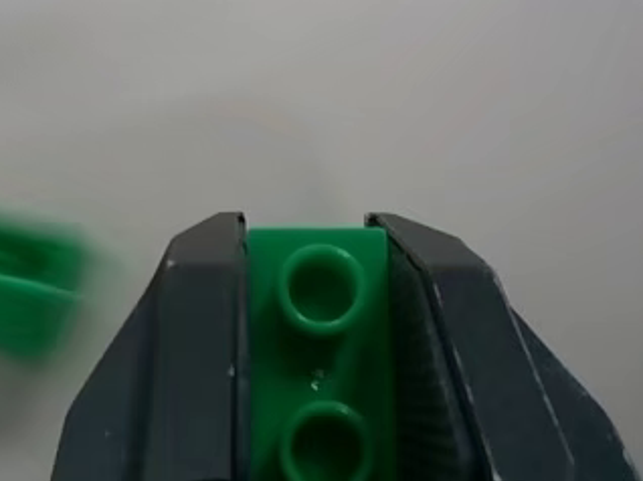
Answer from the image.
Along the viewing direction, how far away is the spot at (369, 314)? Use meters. 0.087 meters
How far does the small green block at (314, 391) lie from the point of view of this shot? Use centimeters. 8.4 centimeters
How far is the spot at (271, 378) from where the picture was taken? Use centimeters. 8.4 centimeters
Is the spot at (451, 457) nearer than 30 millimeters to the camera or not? no
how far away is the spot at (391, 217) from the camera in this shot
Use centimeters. 9.6 centimeters
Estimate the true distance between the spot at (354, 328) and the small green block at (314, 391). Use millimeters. 8 millimeters
